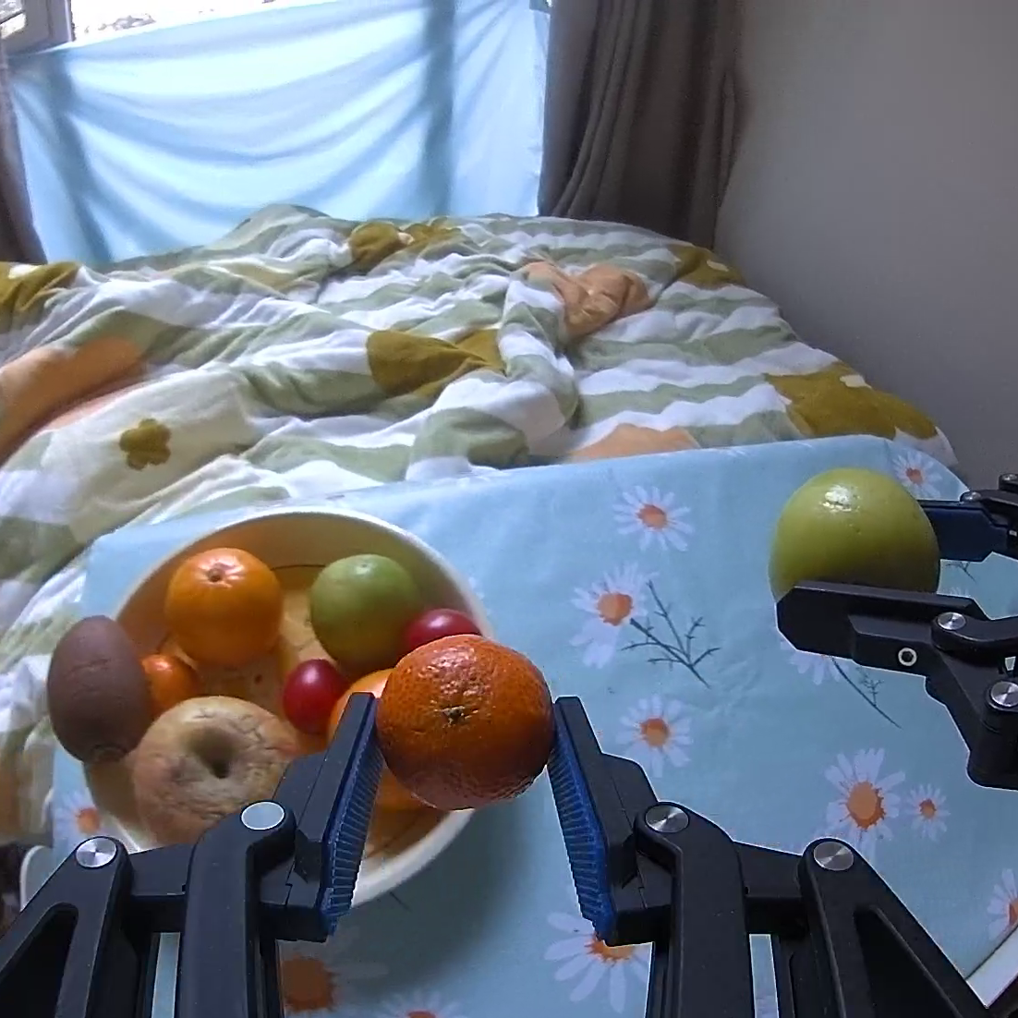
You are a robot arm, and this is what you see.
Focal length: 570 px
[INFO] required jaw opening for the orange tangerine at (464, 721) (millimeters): 34
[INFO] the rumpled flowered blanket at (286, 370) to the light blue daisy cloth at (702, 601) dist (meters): 0.57
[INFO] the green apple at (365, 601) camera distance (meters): 0.24
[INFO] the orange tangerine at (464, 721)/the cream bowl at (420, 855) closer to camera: orange tangerine
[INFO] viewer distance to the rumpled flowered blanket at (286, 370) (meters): 0.66
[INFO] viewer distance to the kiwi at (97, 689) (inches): 7
